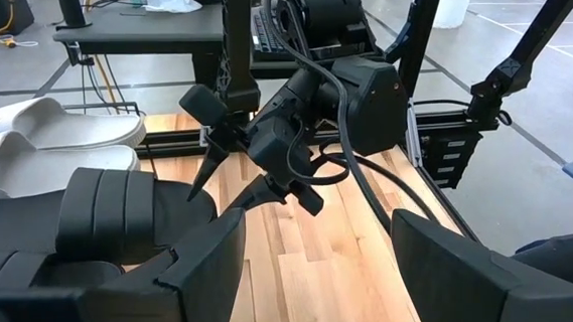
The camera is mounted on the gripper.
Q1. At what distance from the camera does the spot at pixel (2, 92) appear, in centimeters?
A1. Roughly 257.2 cm.

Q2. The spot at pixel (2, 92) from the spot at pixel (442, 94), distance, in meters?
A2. My estimate is 3.539 m.

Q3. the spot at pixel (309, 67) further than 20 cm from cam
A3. Yes

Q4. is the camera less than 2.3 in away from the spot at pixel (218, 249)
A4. No

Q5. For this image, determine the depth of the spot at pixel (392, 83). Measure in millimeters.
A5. It's 260 mm away.

